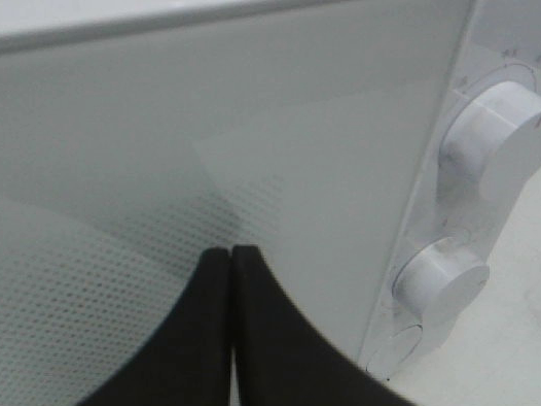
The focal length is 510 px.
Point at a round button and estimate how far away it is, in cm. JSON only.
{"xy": [442, 279], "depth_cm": 21.4}
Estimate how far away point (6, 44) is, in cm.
8.3
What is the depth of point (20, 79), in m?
0.087
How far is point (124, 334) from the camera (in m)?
0.128
